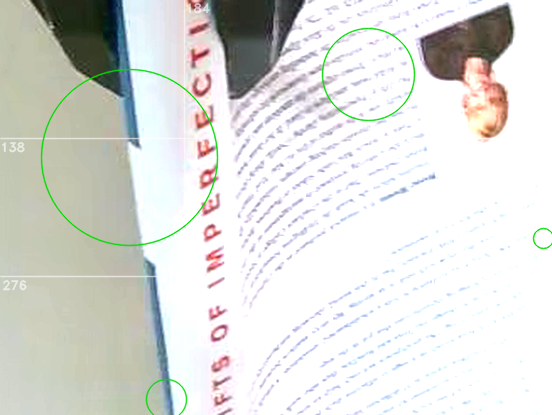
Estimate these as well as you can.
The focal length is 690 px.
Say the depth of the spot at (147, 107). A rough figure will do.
0.08 metres
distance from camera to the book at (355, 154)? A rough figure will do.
0.13 metres
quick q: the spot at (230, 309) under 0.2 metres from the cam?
yes
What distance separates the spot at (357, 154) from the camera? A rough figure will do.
0.13 metres
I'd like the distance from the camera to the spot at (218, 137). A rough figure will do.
0.09 metres
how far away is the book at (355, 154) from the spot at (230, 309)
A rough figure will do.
0.04 metres
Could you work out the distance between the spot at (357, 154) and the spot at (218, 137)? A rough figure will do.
0.05 metres
